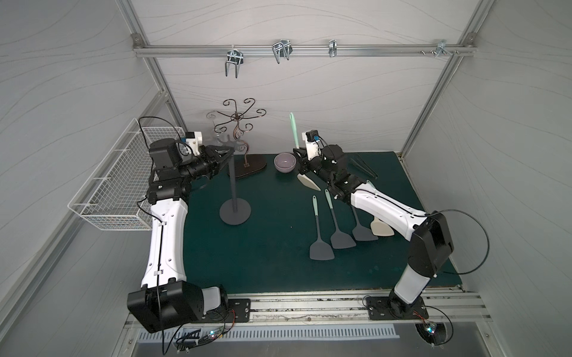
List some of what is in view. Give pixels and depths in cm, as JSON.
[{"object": "clear wine glass", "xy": [211, 115], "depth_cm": 93.7}, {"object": "metal kitchen tongs", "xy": [375, 175], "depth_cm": 114.3}]
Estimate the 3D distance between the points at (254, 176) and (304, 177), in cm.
39.8
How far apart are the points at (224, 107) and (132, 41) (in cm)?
37.7
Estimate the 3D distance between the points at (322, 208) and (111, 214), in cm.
76.9
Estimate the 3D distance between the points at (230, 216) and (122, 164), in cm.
44.8
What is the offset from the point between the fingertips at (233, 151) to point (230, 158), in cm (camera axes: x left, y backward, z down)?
0.9, -0.1, 2.0
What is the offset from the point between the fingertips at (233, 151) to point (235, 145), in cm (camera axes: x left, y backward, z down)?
-0.4, -0.9, -2.1
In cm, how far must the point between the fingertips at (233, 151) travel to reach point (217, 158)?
8.1
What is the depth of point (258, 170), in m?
1.120
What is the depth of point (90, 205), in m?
0.570
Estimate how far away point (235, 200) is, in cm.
92.6
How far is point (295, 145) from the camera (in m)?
0.769
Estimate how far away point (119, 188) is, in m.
0.672
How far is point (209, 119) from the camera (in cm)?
92.9
